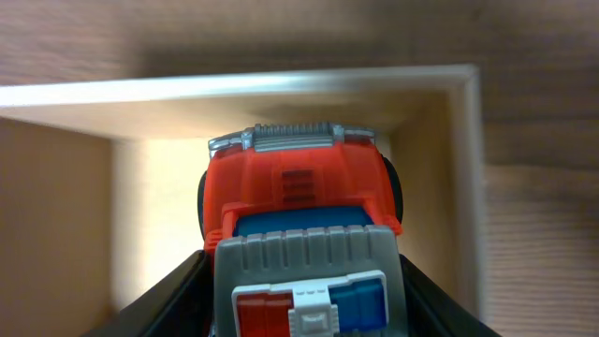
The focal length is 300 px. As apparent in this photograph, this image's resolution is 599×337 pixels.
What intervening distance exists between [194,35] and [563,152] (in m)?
0.24

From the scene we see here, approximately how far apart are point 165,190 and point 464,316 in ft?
0.59

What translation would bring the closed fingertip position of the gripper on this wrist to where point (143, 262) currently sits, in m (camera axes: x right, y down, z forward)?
(-0.097, 0.026, 0.098)

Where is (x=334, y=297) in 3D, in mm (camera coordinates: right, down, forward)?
(9, 29, 68)

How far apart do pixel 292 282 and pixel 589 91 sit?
8.40 inches

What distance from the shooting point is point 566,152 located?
17.6 centimetres

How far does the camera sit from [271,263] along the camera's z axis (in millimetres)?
73

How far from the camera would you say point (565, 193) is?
0.574 feet

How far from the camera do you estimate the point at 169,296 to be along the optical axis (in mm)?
66

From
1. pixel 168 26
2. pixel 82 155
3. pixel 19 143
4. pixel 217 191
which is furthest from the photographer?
pixel 168 26

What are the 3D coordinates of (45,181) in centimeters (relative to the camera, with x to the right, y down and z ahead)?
(-12.3, 0.7, 14.7)

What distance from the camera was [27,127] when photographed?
137 millimetres

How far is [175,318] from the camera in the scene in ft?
0.22

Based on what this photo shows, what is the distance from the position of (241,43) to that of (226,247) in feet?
0.52

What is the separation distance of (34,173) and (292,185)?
0.13 m

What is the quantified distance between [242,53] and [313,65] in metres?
0.05

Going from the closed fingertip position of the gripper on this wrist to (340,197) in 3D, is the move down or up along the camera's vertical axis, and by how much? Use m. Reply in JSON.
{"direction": "up", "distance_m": 0.026}

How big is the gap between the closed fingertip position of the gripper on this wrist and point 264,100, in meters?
0.06

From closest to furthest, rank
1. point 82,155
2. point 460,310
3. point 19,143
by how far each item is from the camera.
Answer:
1. point 460,310
2. point 19,143
3. point 82,155

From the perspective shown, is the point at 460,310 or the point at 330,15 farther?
the point at 330,15

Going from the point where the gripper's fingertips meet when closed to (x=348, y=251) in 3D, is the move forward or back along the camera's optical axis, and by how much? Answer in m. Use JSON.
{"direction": "back", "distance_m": 0.021}

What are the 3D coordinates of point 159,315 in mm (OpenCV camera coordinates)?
(-28, 30, 61)

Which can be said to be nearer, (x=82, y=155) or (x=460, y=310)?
(x=460, y=310)

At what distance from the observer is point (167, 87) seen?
0.10m

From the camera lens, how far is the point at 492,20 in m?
0.18

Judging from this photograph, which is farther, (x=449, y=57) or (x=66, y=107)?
(x=449, y=57)

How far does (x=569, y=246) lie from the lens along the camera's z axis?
17.4 centimetres
